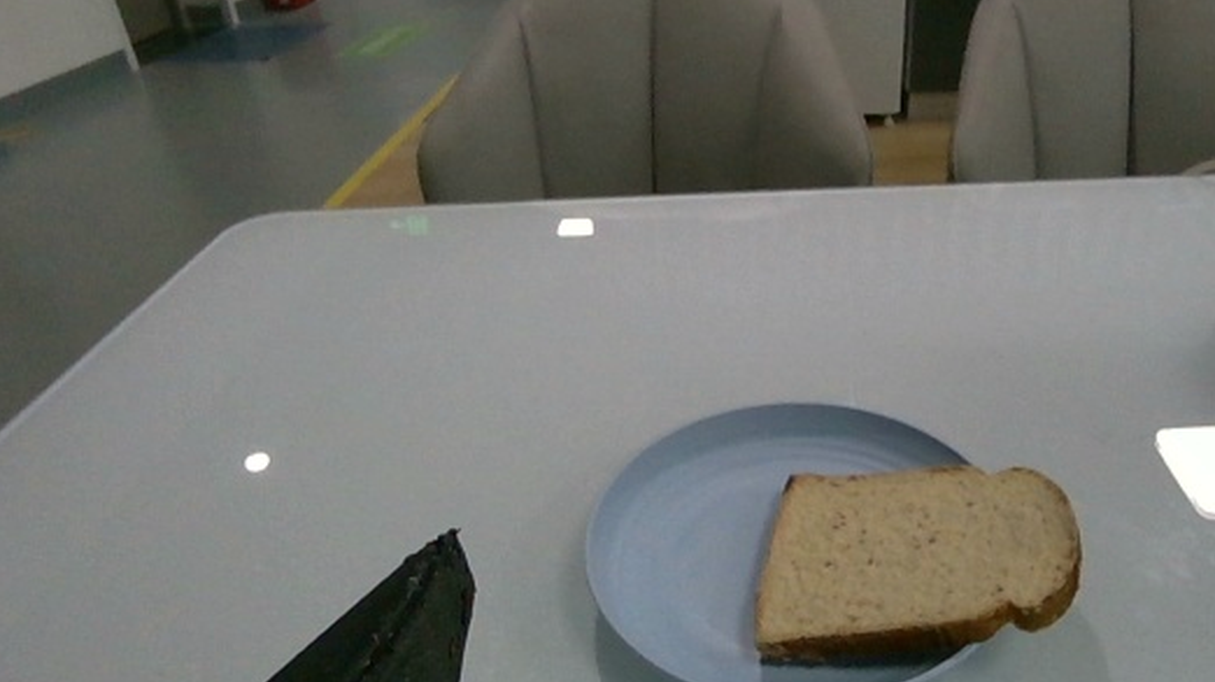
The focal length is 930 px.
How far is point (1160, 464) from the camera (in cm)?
50.3
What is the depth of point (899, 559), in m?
0.404
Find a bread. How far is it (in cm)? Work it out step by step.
Position in the image: (892, 562)
Edge pixels: (764, 571), (1078, 552)
Size in pixels = √((1078 − 764)² + (571 − 552)²) = 315 px
Real size ≈ 13.4 cm
Distance from the camera = focal length × real size / size in pixels = 930 × 13.4 / 315 = 39.6 cm
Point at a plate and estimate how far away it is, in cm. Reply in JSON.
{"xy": [680, 527], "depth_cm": 46.7}
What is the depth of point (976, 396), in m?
0.565
